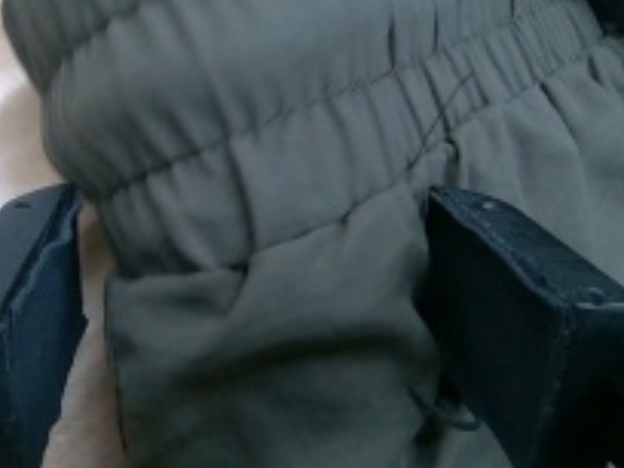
[request] Could you work out the distance between the point at (154, 148) and the point at (380, 22), in centimetres? A rough figure will do. Say it as you would aloud.
[reply] four centimetres
[request] In terms of distance to the camera, which is greater: the point at (307, 463) or the point at (555, 215)?
[reply] the point at (555, 215)
[request] Estimate, in the real 3D scene, the distance from the point at (35, 4) to the point at (555, 215). Use centimetres. A rough figure will do. Say it as you would aloud.
[reply] ten centimetres
[request] How far back from the lens is the point at (35, 4), in centimetres? A rough figure will do. Say it as you would aloud.
[reply] nine centimetres
[request] Who's farther from the camera here, the point at (35, 221) or the point at (380, 22)?
[reply] the point at (380, 22)
